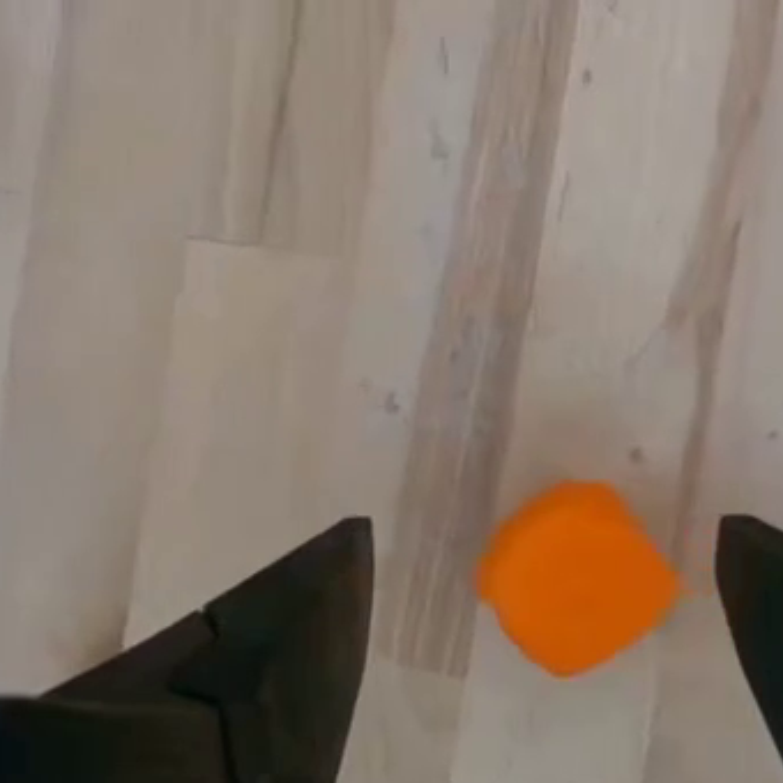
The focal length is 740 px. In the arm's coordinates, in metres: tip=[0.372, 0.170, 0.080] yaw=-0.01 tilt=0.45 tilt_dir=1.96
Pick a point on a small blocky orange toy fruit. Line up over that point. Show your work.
Small blocky orange toy fruit: pixel (576, 574)
Spot straight below the gripper: (562, 518)
Offset right in the image: about 0.002 m
Offset up in the image: about -0.012 m
Image right, in the arm's axes = (cos(yaw), sin(yaw)) = (cos(-0.01), sin(-0.01)) = (1.000, -0.010)
Image up, in the arm's axes = (-sin(yaw), cos(yaw)) = (0.010, 1.000)
Move = offset right * image right + offset up * image up = 0.002 * (1.000, -0.010) + (-0.012) * (0.010, 1.000) = (0.002, -0.012) m
Target = tip + move = (0.372, 0.170) + (0.002, -0.012) = (0.374, 0.158) m
Distance to move = sqrt(0.002^2 + (-0.012)^2) = 0.012 m
Already lined up (within 0.02 m)? 0.012 < 0.02, so yes
